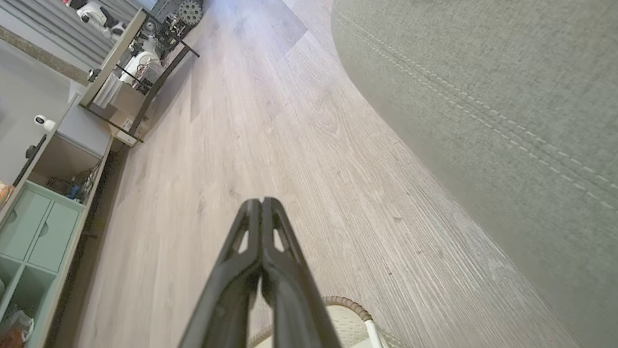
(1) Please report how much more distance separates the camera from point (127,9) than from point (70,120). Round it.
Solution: 1.1 metres.
